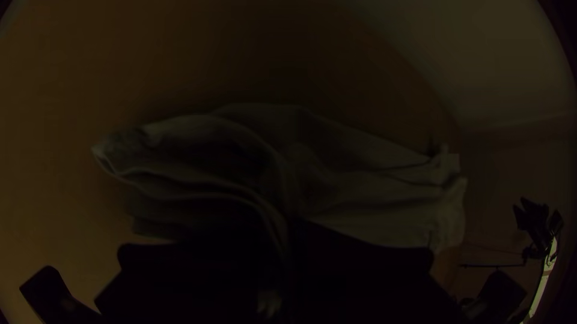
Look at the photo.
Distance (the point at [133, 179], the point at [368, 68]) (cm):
27
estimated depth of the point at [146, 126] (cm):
9
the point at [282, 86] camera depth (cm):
15
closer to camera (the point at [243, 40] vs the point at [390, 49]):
point at [243, 40]
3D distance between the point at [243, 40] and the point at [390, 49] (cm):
29
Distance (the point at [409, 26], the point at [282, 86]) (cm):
32
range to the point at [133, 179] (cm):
8
